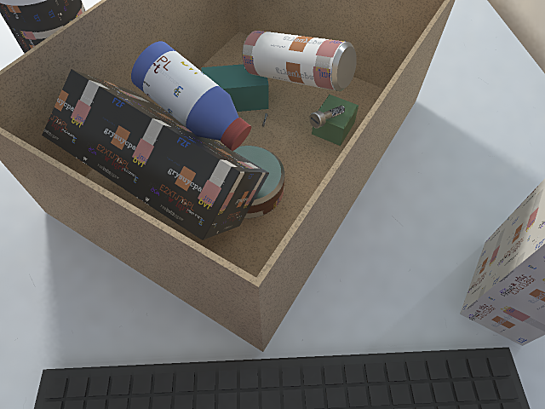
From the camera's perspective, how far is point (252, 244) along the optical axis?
1.516 feet

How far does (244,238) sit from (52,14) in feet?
1.068

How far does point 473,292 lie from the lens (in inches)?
16.15

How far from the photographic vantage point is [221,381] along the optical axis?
0.374 metres

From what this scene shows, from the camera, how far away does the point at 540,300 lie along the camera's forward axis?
0.340 meters

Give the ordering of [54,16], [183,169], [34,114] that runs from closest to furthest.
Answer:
[183,169] < [34,114] < [54,16]

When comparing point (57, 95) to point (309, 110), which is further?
point (309, 110)

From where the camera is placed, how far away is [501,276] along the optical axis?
13.74 inches

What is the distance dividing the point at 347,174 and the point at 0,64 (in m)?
0.572

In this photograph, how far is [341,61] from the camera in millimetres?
451

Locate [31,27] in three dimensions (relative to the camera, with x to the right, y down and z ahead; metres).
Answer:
(-0.267, -0.196, 0.465)

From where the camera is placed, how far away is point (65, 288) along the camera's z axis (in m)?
0.438

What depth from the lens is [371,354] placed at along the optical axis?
1.282ft

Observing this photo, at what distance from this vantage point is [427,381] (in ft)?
1.236

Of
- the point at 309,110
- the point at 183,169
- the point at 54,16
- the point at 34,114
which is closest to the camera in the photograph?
the point at 183,169

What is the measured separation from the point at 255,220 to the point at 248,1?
341 mm

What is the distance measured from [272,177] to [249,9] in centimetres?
30.2

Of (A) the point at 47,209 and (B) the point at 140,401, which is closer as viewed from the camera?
(B) the point at 140,401

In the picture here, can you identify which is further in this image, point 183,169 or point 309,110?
point 309,110

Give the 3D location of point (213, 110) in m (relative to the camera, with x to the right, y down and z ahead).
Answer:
(-0.054, -0.085, 0.379)

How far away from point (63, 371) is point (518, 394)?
1.340 ft

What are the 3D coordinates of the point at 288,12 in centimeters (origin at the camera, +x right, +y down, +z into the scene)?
(2.2, -26.9, 58.7)

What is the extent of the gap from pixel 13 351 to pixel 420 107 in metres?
0.560
